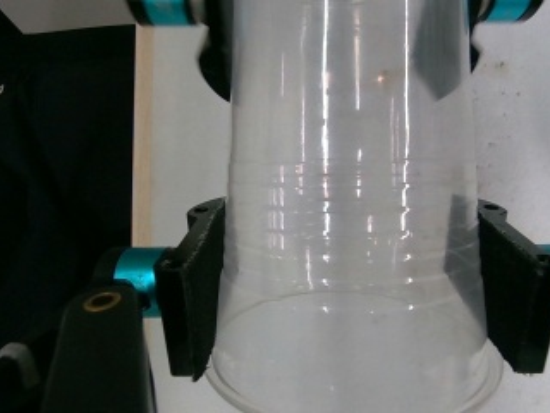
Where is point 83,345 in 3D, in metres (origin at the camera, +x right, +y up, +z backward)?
(-0.028, -0.020, -0.057)

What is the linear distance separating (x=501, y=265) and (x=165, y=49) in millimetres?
221

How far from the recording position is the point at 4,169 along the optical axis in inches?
14.17

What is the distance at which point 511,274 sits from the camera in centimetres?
7.6

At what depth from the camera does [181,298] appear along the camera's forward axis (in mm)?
73

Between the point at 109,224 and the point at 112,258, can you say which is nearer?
the point at 112,258

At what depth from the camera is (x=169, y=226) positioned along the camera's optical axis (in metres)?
0.212

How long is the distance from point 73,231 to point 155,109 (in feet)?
0.647

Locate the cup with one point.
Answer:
(351, 214)

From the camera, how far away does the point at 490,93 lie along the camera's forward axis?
0.208 meters

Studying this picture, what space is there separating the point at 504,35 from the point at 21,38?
0.511 m

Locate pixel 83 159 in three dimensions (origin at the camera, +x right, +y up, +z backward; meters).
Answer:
(-0.185, 0.046, -0.376)

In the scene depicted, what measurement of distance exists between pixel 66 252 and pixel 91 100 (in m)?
0.151

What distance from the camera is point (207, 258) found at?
85mm

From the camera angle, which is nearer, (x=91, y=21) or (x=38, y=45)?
(x=38, y=45)

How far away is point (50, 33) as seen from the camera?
473 millimetres

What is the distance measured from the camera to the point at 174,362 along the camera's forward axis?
79 mm
